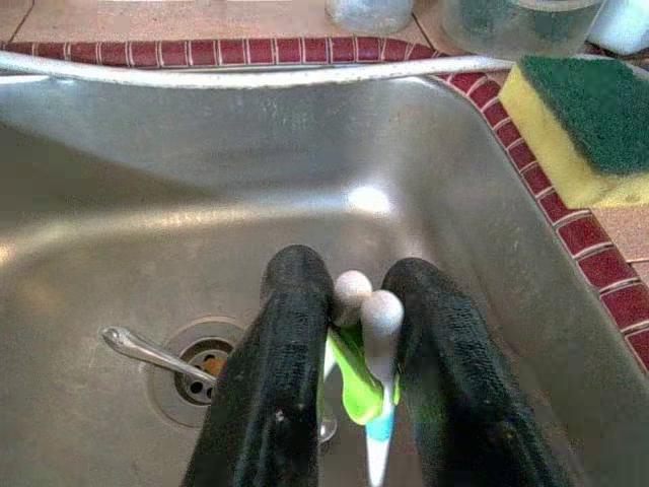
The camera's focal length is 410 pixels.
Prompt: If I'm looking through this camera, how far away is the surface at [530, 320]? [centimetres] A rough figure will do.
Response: 23 cm

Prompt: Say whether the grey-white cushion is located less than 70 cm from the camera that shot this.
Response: Not in view

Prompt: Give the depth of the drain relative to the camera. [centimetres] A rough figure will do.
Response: 30 cm

